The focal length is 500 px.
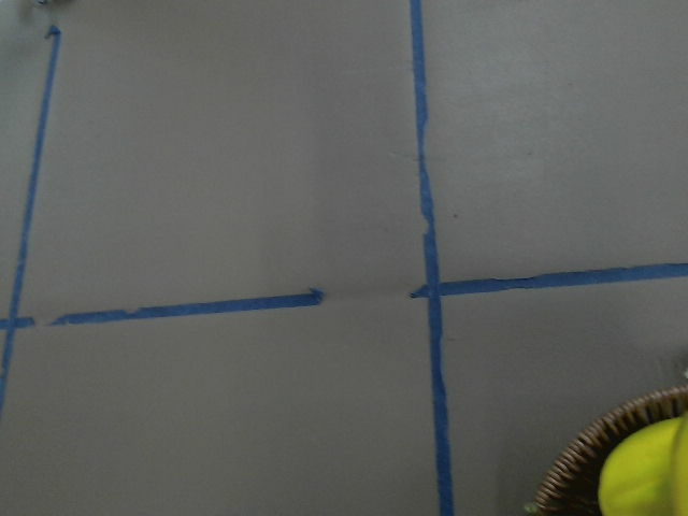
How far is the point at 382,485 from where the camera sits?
353mm

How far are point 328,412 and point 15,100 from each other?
492mm

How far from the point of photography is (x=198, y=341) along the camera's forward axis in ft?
1.372

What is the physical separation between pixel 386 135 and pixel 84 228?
302 millimetres

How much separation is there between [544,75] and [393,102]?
0.123 meters

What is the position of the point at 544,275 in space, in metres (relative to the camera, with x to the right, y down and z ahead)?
(0.145, 0.014, 0.361)

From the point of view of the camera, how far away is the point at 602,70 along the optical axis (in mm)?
389

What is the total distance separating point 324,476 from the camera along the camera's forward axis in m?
0.364

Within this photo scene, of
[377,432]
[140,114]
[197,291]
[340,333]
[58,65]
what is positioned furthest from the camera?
[58,65]

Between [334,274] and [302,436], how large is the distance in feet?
0.416

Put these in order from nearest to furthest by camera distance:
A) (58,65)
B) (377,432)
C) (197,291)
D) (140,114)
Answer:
(377,432) → (197,291) → (140,114) → (58,65)

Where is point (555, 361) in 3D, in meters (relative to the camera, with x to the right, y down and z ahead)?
(0.146, 0.073, 0.345)

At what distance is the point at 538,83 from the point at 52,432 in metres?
0.505

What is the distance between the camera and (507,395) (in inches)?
13.65

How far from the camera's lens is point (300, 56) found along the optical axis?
467 mm

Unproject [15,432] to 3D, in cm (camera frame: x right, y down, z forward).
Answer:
(-29.4, 15.7, 44.1)

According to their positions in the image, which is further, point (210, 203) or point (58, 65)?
point (58, 65)

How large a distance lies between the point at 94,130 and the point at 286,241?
254 mm

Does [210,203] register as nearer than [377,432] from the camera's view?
No

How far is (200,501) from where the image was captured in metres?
0.383

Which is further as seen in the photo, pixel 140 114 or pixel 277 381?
pixel 140 114

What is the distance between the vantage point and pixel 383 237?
400 millimetres

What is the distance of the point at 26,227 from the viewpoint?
1.639 feet
